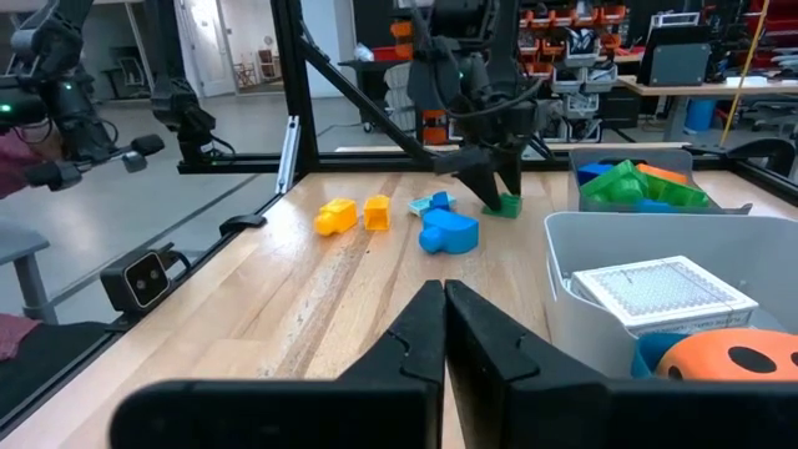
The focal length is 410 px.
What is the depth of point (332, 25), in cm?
421.6
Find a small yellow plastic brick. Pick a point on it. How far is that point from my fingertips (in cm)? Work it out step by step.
Where the fingertips would meet: at (440, 295), depth ≈ 10.9 cm
Small yellow plastic brick: at (337, 218), depth ≈ 52.4 cm
Forward = object depth - fingertip depth = 52.4 - 10.9 = 41.5 cm
Right of the fingertips ≈ -9.3 cm
Down from the fingertips ≈ -2.8 cm
Distance = √(forward² + right² + down²) = √(41.5² + (-9.3)² + (-2.8)²) = 42.6 cm
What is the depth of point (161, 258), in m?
0.42
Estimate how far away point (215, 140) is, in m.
0.87
